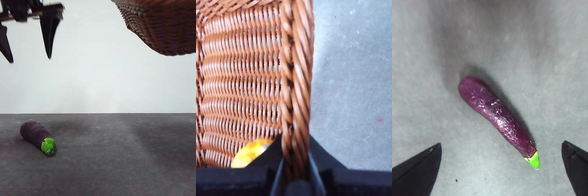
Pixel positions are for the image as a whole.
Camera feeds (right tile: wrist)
Determine whether the eggplant near (497, 118) is within 6 centimetres of the end-effector fingertips.
Answer: no
